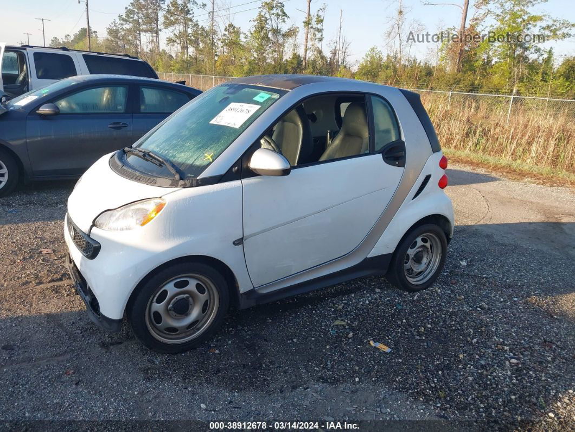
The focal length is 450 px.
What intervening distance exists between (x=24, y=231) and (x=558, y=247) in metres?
6.43

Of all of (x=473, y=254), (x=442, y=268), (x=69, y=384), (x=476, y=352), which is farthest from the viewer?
(x=473, y=254)

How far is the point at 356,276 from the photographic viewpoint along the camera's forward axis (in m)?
3.73

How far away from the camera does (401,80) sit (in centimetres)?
2478

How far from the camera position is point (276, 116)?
3.14 metres

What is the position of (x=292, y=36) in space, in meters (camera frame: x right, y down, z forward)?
(0.38, -14.71, 36.50)

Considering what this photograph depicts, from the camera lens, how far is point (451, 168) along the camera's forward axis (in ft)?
33.7

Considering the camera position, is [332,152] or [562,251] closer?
[332,152]

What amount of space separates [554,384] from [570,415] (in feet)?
0.95

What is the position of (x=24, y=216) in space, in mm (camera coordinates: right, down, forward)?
(-3262, 0, 5531)

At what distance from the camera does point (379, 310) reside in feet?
12.6

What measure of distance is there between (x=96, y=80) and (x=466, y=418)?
6263 mm

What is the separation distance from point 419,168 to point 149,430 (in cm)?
280

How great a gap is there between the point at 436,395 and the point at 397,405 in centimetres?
30

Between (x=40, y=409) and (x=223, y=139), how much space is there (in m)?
1.98

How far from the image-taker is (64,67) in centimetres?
970

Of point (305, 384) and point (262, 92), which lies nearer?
point (305, 384)

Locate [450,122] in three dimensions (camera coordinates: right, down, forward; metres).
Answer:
(4.60, -2.63, 12.59)

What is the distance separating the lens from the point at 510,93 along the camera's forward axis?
21.4 m

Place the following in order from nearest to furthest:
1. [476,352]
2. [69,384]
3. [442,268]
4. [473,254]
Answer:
1. [69,384]
2. [476,352]
3. [442,268]
4. [473,254]

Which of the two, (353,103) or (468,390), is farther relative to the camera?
(353,103)

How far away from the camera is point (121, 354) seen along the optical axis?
3.03 metres

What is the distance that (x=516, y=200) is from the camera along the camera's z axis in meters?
7.84
